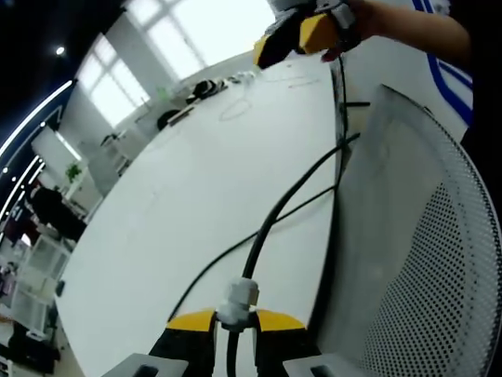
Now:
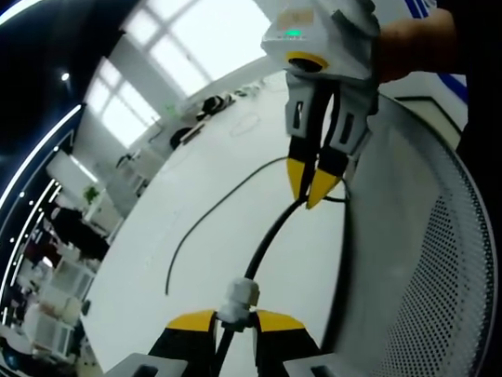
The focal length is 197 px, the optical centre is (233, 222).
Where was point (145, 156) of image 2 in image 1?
[130, 137]
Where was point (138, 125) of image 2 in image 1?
[127, 104]
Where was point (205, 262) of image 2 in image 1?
[183, 245]
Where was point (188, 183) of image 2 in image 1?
[171, 164]
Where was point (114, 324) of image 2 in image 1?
[88, 306]
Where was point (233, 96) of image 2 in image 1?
[226, 82]
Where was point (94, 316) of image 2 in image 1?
[68, 296]
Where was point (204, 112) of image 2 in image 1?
[194, 95]
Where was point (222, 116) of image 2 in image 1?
[213, 101]
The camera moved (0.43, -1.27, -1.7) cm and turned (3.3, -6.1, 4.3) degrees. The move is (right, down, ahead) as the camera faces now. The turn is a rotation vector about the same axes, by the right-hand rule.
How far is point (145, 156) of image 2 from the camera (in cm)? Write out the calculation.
Same point in image 1: (130, 137)
Lens distortion: too large to triangulate
Estimated depth ≈ 294.0 cm
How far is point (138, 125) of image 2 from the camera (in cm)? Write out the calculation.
Same point in image 1: (127, 104)
Lens distortion: too large to triangulate
Estimated depth ≈ 290.8 cm
